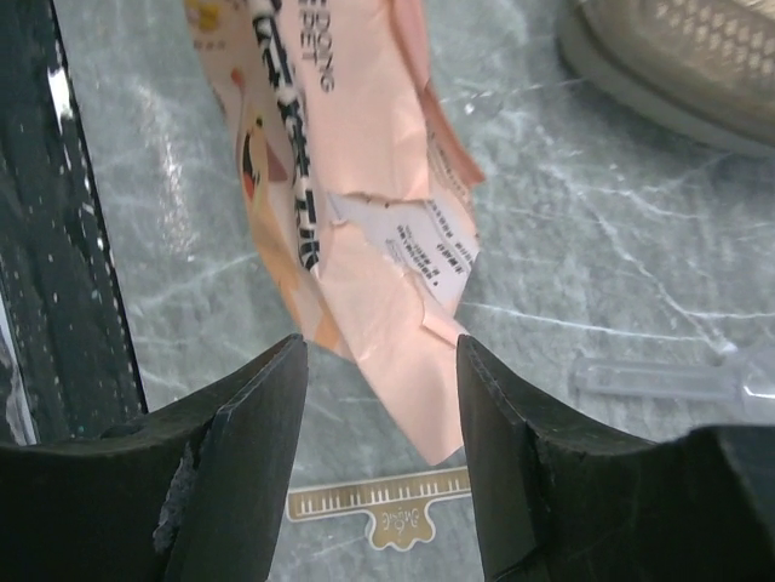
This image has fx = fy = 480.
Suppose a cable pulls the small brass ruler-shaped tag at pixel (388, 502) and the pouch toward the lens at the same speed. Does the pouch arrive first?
yes
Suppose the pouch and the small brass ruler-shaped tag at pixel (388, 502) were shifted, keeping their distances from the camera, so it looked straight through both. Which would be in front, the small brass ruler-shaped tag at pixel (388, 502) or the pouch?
the pouch
